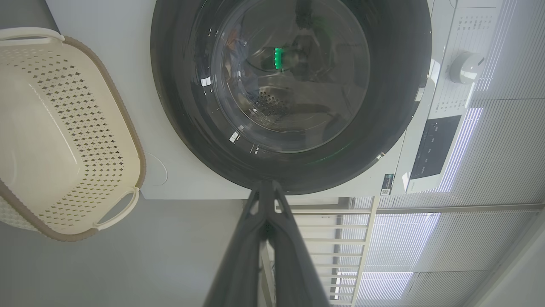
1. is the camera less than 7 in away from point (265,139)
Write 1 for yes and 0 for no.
0
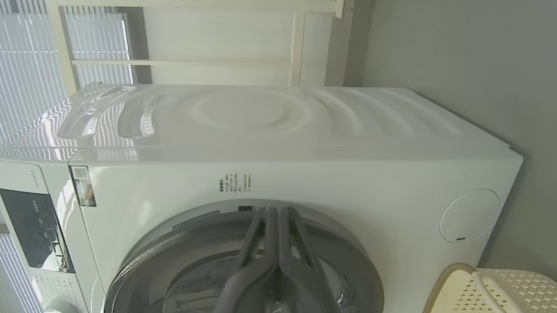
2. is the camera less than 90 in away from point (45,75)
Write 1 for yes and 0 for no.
1
